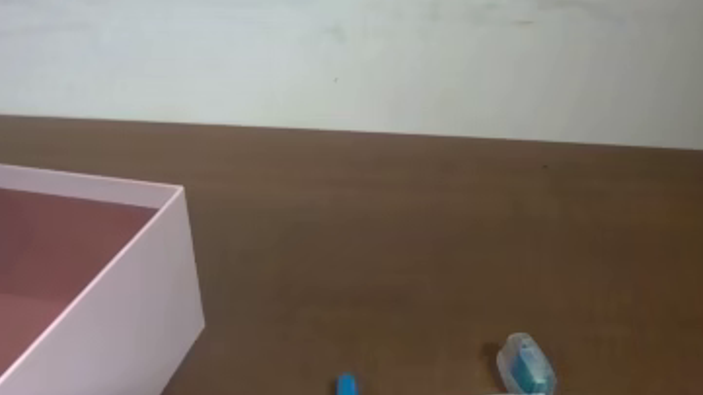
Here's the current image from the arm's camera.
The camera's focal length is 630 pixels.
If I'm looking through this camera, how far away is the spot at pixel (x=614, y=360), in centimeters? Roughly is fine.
35
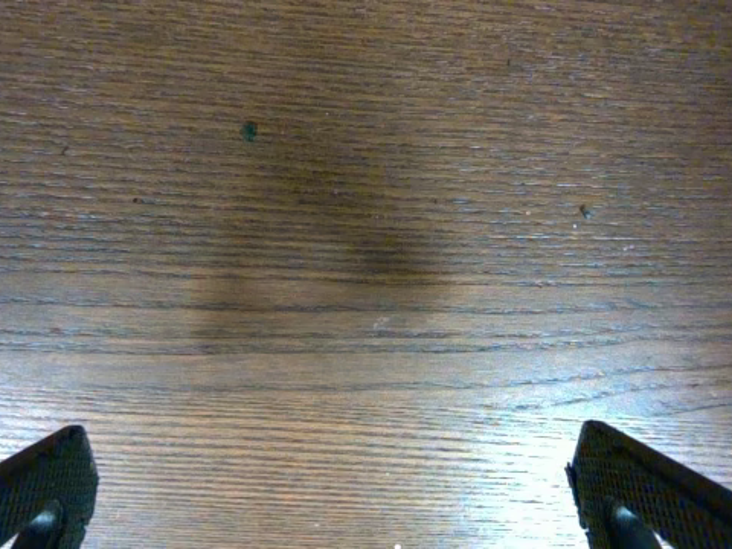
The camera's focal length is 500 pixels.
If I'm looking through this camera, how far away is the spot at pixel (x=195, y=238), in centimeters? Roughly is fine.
12
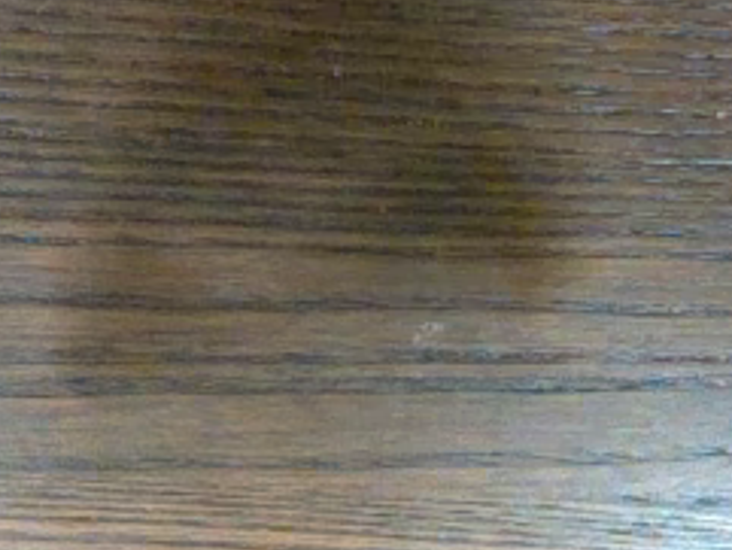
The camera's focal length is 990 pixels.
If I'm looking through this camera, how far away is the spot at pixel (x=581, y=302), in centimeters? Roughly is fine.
13
